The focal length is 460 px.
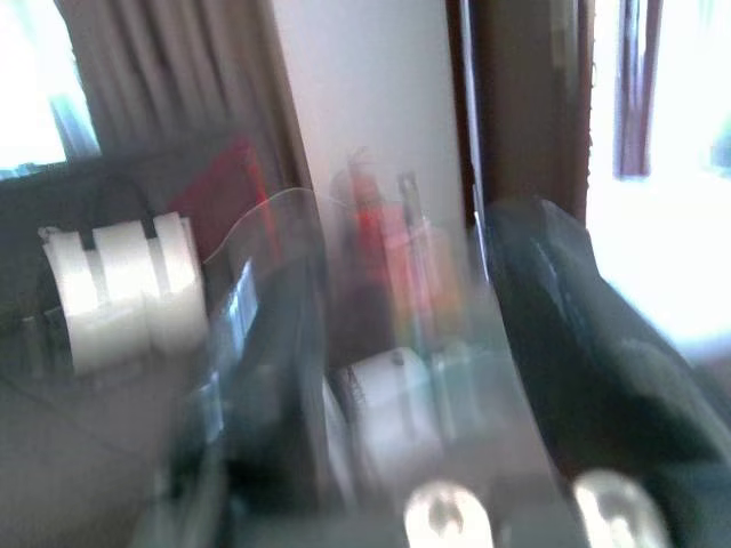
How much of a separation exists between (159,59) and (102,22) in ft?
0.498

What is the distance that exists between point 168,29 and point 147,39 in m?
0.062

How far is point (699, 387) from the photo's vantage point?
2.52 inches

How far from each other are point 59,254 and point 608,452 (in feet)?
3.612

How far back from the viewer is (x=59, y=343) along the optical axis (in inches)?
36.27

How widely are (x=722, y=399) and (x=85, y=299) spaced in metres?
1.073

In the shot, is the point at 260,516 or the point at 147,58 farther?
the point at 147,58

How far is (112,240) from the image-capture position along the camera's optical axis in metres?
1.031

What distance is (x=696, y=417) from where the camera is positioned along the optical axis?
0.198 ft

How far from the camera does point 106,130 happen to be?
109.2 centimetres

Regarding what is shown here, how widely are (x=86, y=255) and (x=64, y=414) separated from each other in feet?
1.131

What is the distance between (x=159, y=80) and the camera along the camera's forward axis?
1283mm

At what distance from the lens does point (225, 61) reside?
132.8 centimetres

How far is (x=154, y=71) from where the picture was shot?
50.09 inches

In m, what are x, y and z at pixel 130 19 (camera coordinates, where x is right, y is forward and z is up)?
(-0.614, 1.219, 0.654)

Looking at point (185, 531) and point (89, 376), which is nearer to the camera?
point (185, 531)

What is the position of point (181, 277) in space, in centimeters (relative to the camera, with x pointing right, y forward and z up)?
(-39.0, 98.8, -2.5)

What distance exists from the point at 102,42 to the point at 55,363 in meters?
0.859

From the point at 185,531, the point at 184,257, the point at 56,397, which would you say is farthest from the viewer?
the point at 184,257

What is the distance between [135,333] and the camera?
35.25 inches

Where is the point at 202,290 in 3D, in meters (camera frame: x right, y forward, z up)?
(-0.352, 1.013, -0.053)

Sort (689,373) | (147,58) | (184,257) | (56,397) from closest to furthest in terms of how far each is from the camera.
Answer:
(689,373), (56,397), (184,257), (147,58)

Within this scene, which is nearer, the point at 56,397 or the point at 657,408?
the point at 657,408
